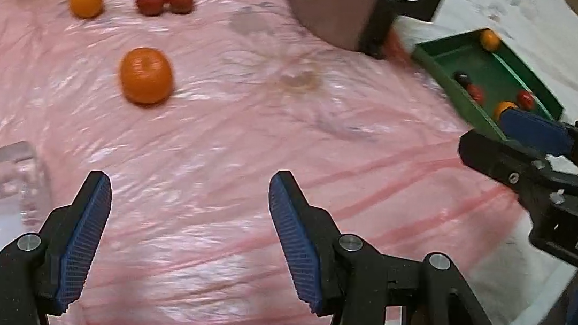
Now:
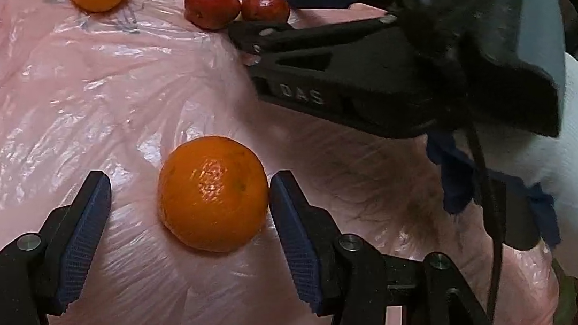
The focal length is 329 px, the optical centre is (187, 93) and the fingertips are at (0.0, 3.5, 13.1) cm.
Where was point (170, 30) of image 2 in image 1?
[129, 19]
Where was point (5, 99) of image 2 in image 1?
[47, 58]
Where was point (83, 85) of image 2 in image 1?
[86, 46]
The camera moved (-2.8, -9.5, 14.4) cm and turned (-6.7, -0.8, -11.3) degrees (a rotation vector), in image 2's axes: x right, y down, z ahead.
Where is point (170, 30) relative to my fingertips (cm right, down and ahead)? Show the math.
Same point in image 1: (129, 19)
Lens distortion: too large to triangulate
Depth by eye: about 19.4 cm
Right of the camera = (x - centre x) * depth / focal length = (170 - 187) * 19.4 / 329 = -1.0 cm
Down from the camera = (y - centre y) * depth / focal length = (30 - 93) * 19.4 / 329 = -3.7 cm
Offset = (right, down, depth) - fingertips = (-1.0, -3.7, 19.4) - (0.0, 3.5, 13.1) = (-1.0, -7.2, 6.3) cm
Would closing now pinch that exact spot? no
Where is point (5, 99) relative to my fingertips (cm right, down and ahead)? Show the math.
Same point in image 1: (47, 58)
Lens distortion: too large to triangulate
Depth by eye: about 14.4 cm
Right of the camera: about -8.9 cm
Down from the camera: about 0.3 cm
Offset = (right, down, depth) - fingertips = (-8.9, 0.3, 14.4) - (0.0, 3.5, 13.1) = (-8.9, -3.2, 1.3) cm
Would closing now pinch that exact spot? no
